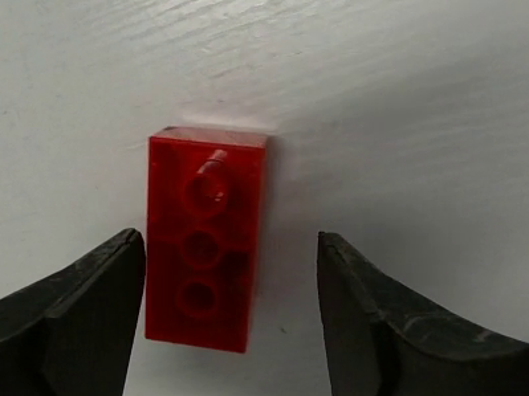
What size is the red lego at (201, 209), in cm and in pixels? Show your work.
Real span ~ 6.6 cm
Opposite edges: (190, 345), (209, 128)
Apparent span = sqrt((209 - 190)**2 + (345 - 128)**2) = 218 px
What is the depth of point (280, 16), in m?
0.150
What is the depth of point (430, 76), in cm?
14.9
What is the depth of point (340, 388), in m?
0.111
